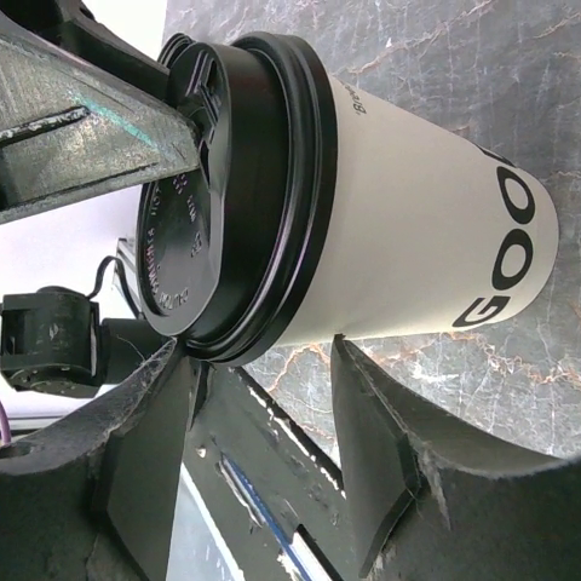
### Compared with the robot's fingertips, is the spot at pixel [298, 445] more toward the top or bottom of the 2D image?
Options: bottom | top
bottom

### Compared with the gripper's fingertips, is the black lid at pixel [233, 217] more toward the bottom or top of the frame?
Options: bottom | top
top

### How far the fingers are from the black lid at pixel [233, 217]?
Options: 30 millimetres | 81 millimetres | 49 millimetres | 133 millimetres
49 millimetres

